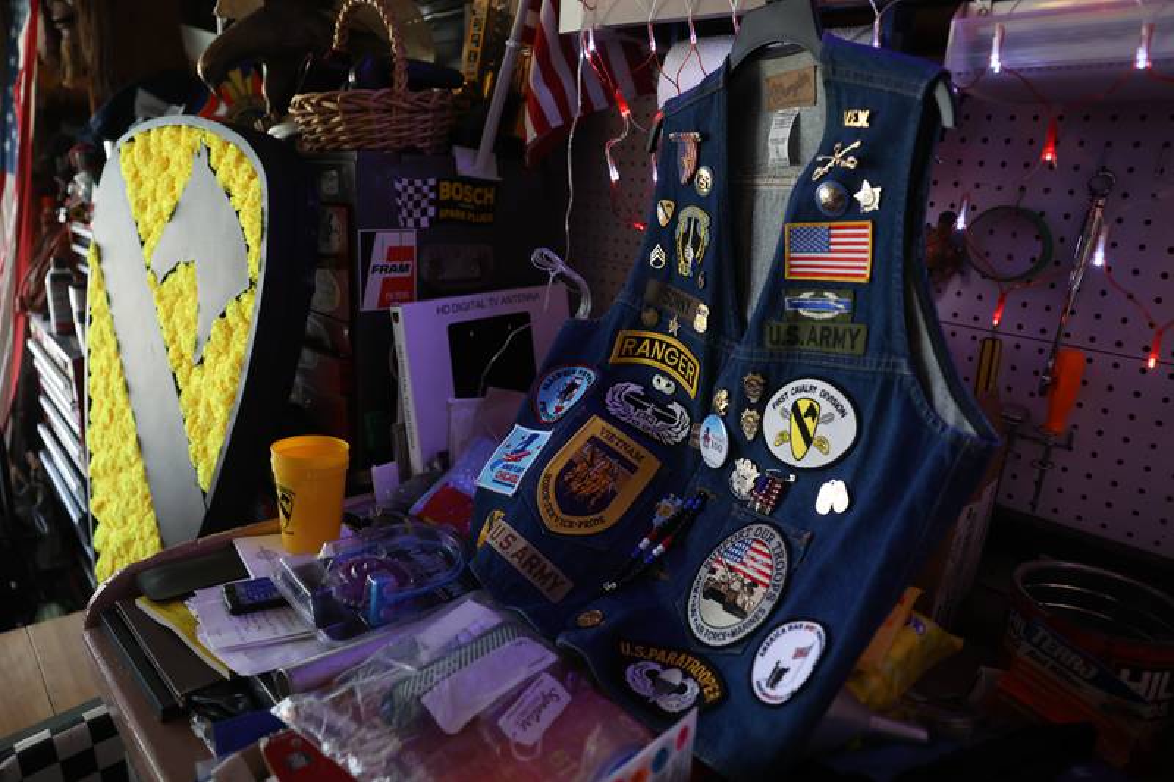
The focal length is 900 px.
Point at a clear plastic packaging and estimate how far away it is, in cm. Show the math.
Position in the image: (372, 578)
Edges: (285, 597), (462, 558)
Apparent size = sqrt((462 - 285)^2 + (597 - 558)^2) = 181 px
Real size ≈ 19.1 cm
Depth = focal length * real size / apparent size = 900 * 19.1 / 181 = 95.0 cm
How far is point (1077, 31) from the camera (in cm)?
70.9
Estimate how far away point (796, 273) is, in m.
0.820
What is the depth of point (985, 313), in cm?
100.0
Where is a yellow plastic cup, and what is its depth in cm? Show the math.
Position in the image: (310, 489)
Edges: (307, 553), (313, 435)
Apparent size = sqrt((313 - 307)^2 + (553 - 435)^2) = 118 px
Real size ≈ 13.6 cm
Depth = focal length * real size / apparent size = 900 * 13.6 / 118 = 103.7 cm
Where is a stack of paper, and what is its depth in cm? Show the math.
Position in the image: (253, 634)
Edges: (188, 609), (326, 650)
Apparent size = sqrt((326 - 188)^2 + (650 - 609)^2) = 144 px
Real size ≈ 13.8 cm
Depth = focal length * real size / apparent size = 900 * 13.8 / 144 = 86.2 cm
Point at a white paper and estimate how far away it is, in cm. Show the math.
Position in the image: (485, 682)
Edges: (432, 715), (543, 646)
Apparent size = sqrt((543 - 432)^2 + (715 - 646)^2) = 131 px
Real size ≈ 10.9 cm
Depth = focal length * real size / apparent size = 900 * 10.9 / 131 = 74.9 cm
